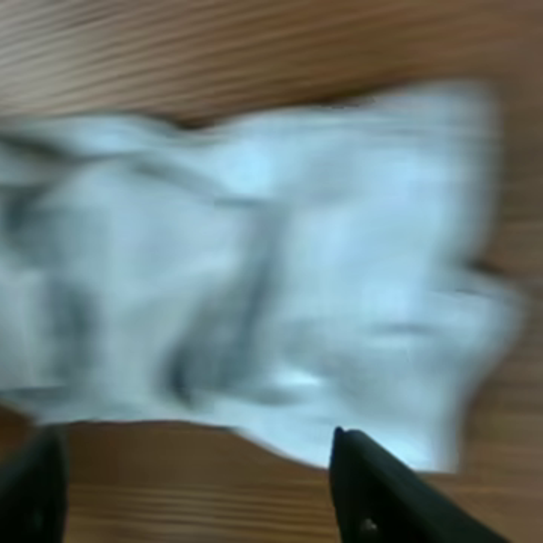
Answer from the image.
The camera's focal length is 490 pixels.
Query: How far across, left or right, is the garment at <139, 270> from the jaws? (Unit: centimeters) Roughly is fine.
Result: left by 2 centimeters
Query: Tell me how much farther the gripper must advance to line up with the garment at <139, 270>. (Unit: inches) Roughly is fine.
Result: approx. 3 inches
